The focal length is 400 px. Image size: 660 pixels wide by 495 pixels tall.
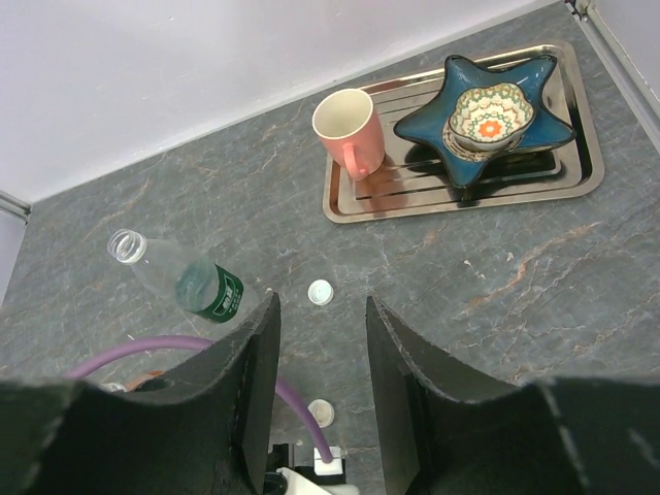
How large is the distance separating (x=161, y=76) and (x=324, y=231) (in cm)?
40.5

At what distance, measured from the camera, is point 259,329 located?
0.108 metres

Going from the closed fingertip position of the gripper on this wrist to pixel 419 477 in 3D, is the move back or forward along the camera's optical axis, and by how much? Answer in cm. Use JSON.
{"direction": "back", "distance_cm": 7.9}

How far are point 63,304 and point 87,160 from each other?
1.011ft

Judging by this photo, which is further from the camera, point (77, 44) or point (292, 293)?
point (77, 44)

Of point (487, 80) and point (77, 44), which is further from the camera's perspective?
point (77, 44)

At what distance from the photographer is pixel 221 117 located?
765mm

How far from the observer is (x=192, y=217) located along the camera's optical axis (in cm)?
69.1

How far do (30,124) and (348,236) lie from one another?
653mm

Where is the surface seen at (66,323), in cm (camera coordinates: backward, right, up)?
(-69.8, -45.8, -13.1)

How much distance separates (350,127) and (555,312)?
0.341 m

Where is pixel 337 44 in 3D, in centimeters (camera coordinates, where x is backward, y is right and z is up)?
(-66.4, 1.6, 33.7)

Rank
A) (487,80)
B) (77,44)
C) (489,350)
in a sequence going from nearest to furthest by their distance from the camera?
(489,350) → (487,80) → (77,44)

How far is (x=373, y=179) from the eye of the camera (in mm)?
581

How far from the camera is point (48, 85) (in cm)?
68.0

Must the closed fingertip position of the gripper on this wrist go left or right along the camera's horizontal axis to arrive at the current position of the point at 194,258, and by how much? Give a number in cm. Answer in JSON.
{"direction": "left", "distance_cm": 14.6}

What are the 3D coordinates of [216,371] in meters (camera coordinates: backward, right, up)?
(-0.081, -0.023, -0.025)

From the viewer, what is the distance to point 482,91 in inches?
20.71

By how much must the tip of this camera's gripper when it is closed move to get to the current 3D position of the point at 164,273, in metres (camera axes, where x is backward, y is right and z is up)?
(-0.263, -0.166, -0.005)

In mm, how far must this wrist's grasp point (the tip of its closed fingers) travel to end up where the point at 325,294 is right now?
380

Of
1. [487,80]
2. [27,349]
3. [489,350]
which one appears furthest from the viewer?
[27,349]

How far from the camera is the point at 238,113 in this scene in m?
0.756

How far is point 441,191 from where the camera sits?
53.0 centimetres

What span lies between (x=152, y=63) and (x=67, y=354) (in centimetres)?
50.5

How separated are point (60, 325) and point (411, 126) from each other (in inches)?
26.68

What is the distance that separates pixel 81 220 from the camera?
811 millimetres
